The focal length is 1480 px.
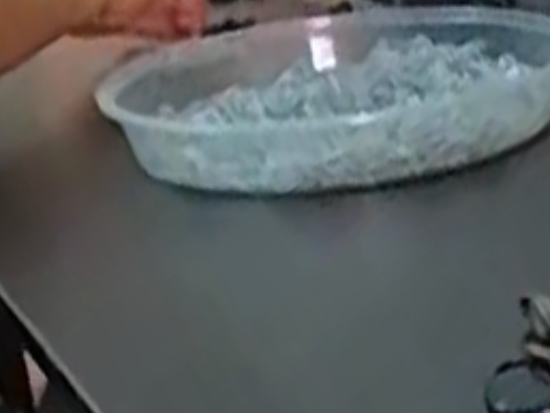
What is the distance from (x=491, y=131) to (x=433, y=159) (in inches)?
1.54

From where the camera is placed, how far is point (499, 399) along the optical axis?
0.429 meters

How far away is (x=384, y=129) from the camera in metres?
0.699

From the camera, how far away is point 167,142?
724 millimetres

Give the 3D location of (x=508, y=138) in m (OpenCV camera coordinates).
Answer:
(0.112, -0.033, 0.712)

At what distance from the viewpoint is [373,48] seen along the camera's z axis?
2.779 feet

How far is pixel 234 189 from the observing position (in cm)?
70.6

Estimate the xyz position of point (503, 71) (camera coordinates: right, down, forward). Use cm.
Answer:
(11.1, -6.5, 71.6)

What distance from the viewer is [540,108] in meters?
0.731

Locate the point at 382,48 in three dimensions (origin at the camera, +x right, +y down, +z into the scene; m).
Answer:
(0.061, -0.090, 0.849)

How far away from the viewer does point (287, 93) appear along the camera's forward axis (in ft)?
2.704

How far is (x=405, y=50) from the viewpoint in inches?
33.58

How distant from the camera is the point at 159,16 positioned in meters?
1.114
